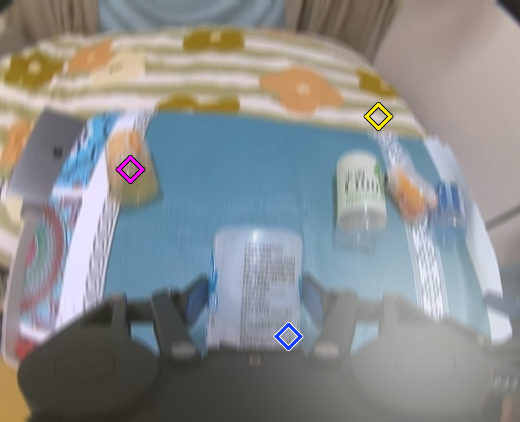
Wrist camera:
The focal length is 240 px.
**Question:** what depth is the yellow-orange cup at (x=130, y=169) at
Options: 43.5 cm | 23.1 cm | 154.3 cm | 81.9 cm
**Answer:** 23.1 cm

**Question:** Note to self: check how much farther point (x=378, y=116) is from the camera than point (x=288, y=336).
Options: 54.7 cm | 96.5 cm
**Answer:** 54.7 cm

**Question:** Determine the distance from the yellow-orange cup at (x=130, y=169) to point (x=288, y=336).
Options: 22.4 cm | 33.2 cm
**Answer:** 22.4 cm

